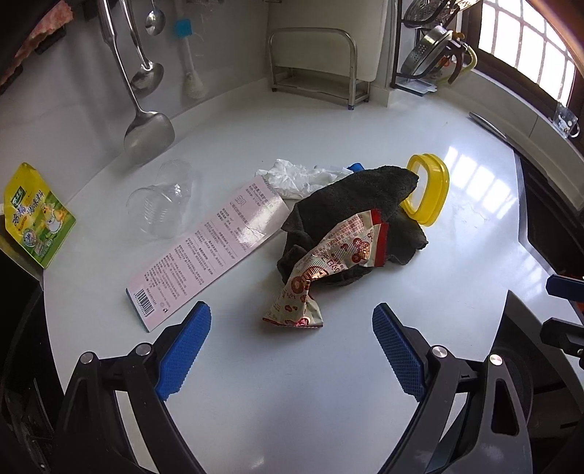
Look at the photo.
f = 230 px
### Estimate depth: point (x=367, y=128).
33.2 centimeters.

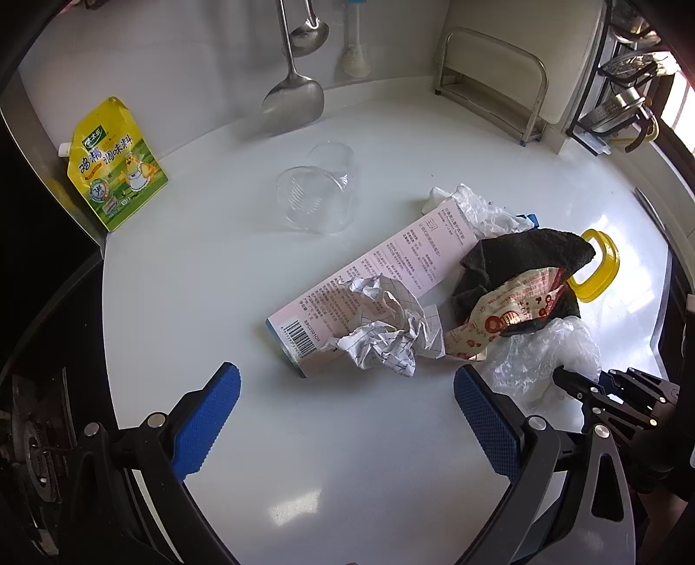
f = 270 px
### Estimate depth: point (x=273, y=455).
16.4 centimeters.

